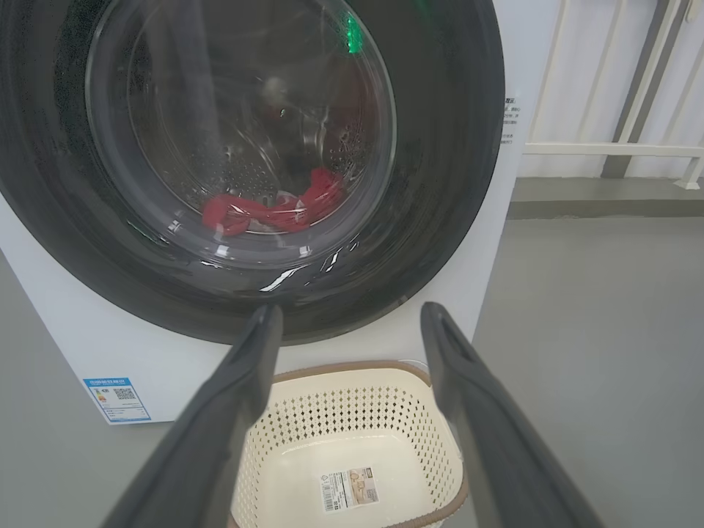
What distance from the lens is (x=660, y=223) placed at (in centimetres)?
119.7

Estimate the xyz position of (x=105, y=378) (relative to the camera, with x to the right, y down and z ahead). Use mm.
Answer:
(-364, 170, 517)

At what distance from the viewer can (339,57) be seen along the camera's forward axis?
338 mm

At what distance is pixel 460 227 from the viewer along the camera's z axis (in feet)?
1.242

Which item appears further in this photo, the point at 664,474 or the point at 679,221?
the point at 679,221

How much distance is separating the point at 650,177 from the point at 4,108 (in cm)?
183.5

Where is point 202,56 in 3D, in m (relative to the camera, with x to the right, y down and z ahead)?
(-0.152, -0.210, 0.347)

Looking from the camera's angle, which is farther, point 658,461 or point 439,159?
point 658,461

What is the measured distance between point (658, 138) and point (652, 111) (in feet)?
0.362

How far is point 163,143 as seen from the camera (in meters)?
0.411

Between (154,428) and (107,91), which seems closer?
(107,91)

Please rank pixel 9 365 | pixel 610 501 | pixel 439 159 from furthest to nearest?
pixel 9 365 > pixel 610 501 > pixel 439 159

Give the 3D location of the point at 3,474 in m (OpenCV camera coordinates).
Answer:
(-0.545, 0.330, 0.524)

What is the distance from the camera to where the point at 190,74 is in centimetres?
36.1

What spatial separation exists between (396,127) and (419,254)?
0.135 metres

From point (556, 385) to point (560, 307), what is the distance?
25.5 centimetres

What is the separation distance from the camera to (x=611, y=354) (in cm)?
73.1

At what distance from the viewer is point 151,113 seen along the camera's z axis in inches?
15.25

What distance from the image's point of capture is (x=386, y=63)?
306 mm

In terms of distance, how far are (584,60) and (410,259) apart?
1.278 metres

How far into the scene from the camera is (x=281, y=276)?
428 mm

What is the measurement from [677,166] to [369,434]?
1537 mm

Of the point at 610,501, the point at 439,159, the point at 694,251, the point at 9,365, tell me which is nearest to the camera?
the point at 439,159
